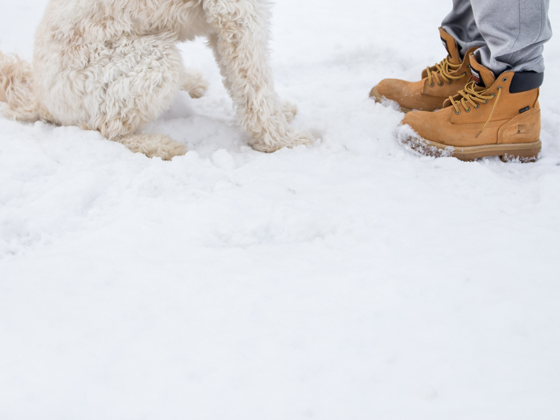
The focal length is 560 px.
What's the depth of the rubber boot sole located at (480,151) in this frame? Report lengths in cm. 118.4
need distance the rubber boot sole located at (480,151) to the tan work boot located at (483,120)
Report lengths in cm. 6.4
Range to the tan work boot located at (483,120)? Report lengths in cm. 117.2
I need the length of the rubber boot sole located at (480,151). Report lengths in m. 0.284
